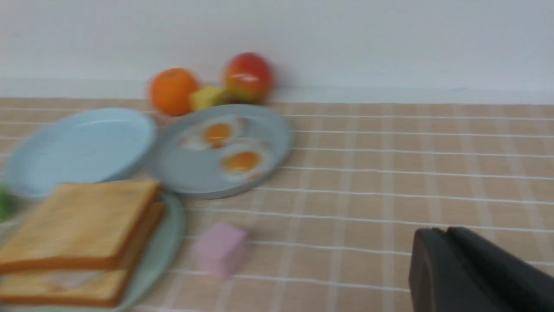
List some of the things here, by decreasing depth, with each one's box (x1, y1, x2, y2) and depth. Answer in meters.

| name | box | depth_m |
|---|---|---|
| yellow object | [190, 86, 226, 111] | 0.573 |
| orange fruit | [148, 68, 199, 116] | 0.572 |
| red apple | [223, 52, 274, 104] | 0.559 |
| light blue plate | [5, 108, 156, 200] | 0.553 |
| fried egg | [181, 115, 247, 150] | 0.541 |
| fried egg | [220, 138, 273, 182] | 0.491 |
| gray plate | [147, 104, 293, 199] | 0.488 |
| green object | [0, 185, 16, 223] | 0.459 |
| green plate | [3, 193, 185, 312] | 0.400 |
| pink cube | [194, 223, 248, 279] | 0.351 |
| sandwich | [0, 182, 166, 307] | 0.349 |

